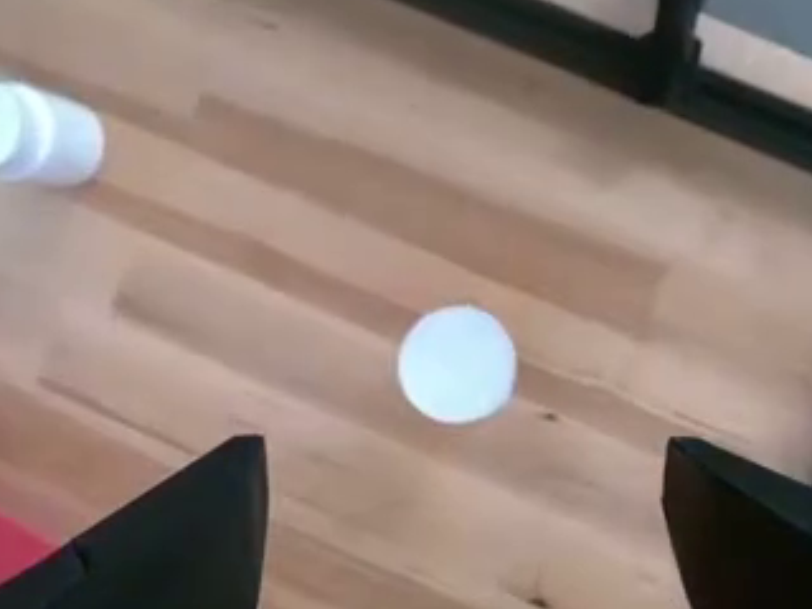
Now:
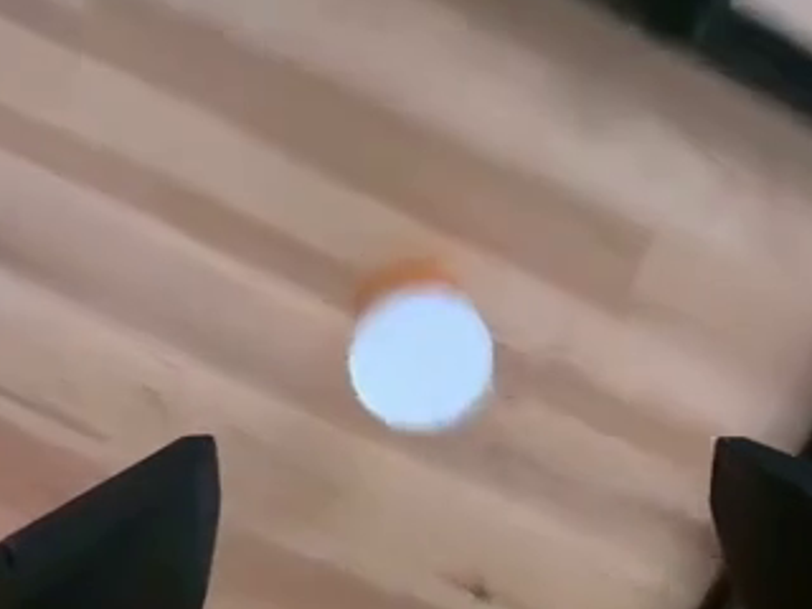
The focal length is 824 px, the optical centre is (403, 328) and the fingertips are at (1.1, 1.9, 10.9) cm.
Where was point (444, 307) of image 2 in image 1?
[474, 327]
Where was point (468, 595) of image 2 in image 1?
[528, 604]
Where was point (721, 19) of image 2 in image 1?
[692, 82]
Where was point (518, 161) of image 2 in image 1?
[542, 214]
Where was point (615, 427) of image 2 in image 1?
[648, 442]
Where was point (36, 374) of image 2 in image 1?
[155, 408]
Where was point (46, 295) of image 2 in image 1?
[165, 343]
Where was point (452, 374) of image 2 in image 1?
[481, 379]
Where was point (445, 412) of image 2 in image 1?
[476, 416]
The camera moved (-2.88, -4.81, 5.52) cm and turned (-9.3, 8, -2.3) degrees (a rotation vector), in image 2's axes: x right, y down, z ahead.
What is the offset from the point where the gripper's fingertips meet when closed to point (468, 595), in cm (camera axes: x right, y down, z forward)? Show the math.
Match in image 1: (528, 604)
Lens distortion: small
Corrected for the turn = (528, 604) rotated by (9.3, -8, 2.3) degrees = (401, 462)
Shift in y = 462 - 595 = -133 px
Pixels from centre = 462 - 328 = 134 px
Depth = (focal length * move down - pixels from centre * move ahead) / shift = (824 * (-4.81) - 134 * 5.52) / (-133) = (-3963.44 - 739.68) / (-133) = -4703.12 / (-133) = 35.4 cm
Right of the camera = (x - centre x) * depth / focal length = (468 - 403) * 35.4 / 824 = 2.8 cm
Down from the camera = (y - centre y) * depth / focal length = (595 - 328) * 35.4 / 824 = 11.5 cm
Offset = (right, down, depth) - fingertips = (2.8, 11.5, 35.4) - (1.1, 1.9, 10.9) = (1.7, 9.6, 24.5) cm
Between the fingers? no
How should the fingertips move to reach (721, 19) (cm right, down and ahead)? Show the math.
Match in image 1: (692, 82)
Lens distortion: small
Corrected for the turn = (692, 82) rotated by (9.3, -8, 2.3) degrees = (594, -49)
Shift in x = 594 - 721 = -127 px
Pixels from centre = 594 - 403 = 191 px
Depth = (focal length * move right - pixels from centre * move ahead) / shift = (824 * (-2.88) - 191 * 5.52) / (-127) = (-2373.12 - 1054.32) / (-127) = -3427.44 / (-127) = 27.0 cm
Right of the camera ~ 10.5 cm
Down from the camera ~ -10.2 cm
Offset = (right, down, depth) - fingertips = (10.5, -10.2, 27.0) - (1.1, 1.9, 10.9) = (9.4, -12.1, 16.1) cm
Between the fingers? no
